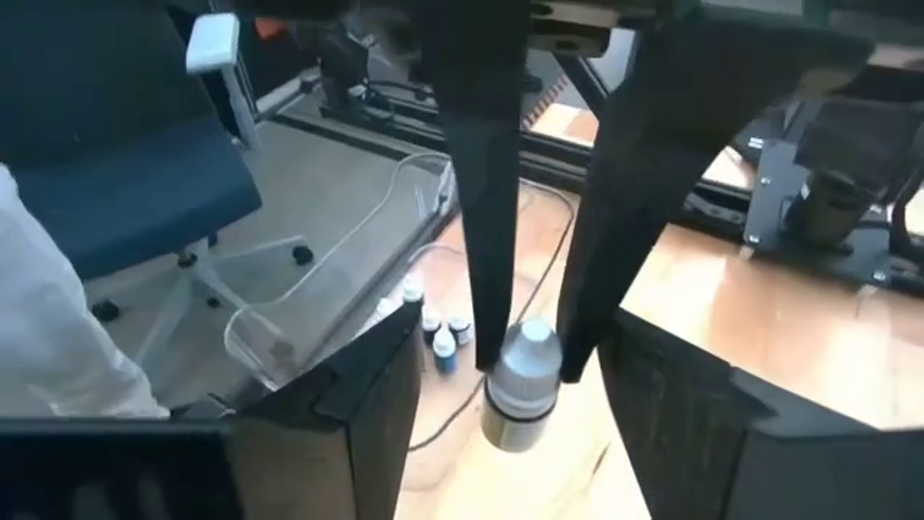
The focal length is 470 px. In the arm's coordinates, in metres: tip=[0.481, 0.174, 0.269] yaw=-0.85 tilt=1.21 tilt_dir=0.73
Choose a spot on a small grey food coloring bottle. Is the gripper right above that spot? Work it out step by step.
Small grey food coloring bottle: at (516, 409)
Going straight down, the gripper lands at: (506, 337)
Offset right in the picture ≈ 0.002 m
Offset up in the picture ≈ -0.014 m
Picture right, in the arm's axes = (cos(yaw), sin(yaw)) = (cos(-0.85), sin(-0.85)) = (0.660, -0.751)
Picture up, in the arm's axes = (-sin(yaw), cos(yaw)) = (0.751, 0.660)
Move = offset right × picture right + offset up × picture up = 0.002 × (0.660, -0.751) + (-0.014) × (0.751, 0.660) = (-0.009, -0.011) m
New position = tip + move = (0.481, 0.174) + (-0.009, -0.011) = (0.472, 0.163) m
Distance to move = √((-0.009)² + (-0.011)²) = 0.014 m
Lined up (within 0.02 m)? 0.014 < 0.02, so yes
